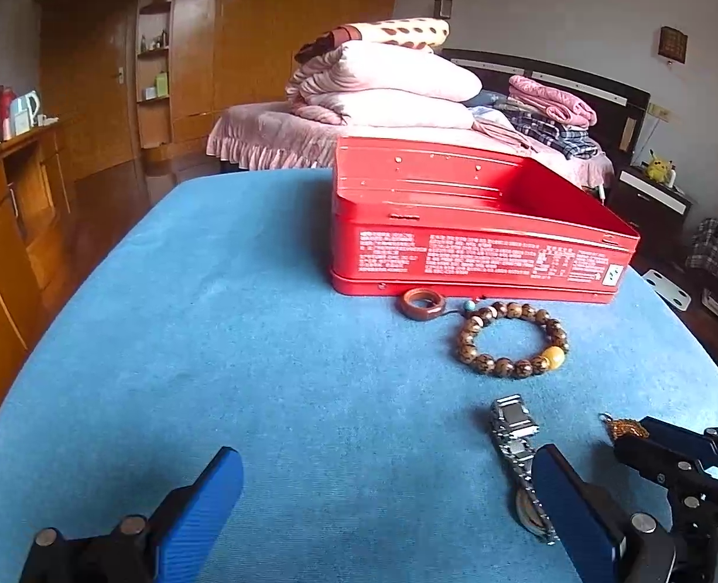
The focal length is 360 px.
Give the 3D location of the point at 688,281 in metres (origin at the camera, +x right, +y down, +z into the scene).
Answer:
(1.922, -0.155, 1.462)

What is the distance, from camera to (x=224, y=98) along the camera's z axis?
2825mm

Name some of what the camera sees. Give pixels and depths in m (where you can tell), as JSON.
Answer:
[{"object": "wooden bead bracelet", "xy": [510, 340]}, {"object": "open red tin box", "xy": [474, 239], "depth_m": 0.224}, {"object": "metal watch", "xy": [518, 455], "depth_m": 0.140}, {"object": "blue cloth", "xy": [270, 387], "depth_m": 0.177}, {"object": "brown ring", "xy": [422, 301]}]

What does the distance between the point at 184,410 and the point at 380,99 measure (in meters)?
1.207

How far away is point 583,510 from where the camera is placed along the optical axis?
6.3cm

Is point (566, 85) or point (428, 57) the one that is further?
point (566, 85)

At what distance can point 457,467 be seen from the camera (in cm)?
14.1

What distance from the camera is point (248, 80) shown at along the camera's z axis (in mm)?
2851

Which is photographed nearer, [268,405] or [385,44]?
[268,405]

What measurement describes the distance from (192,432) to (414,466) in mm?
107

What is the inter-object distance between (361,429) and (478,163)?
1.221 ft

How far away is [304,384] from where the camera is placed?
0.179m

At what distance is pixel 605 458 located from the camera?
0.139m

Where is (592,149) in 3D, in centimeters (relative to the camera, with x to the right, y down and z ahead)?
(120.5, -81.4, 151.7)

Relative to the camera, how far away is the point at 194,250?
0.976ft

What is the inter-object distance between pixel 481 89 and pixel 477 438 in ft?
9.766

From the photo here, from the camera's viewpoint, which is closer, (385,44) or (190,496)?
(190,496)

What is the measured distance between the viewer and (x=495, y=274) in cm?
24.0
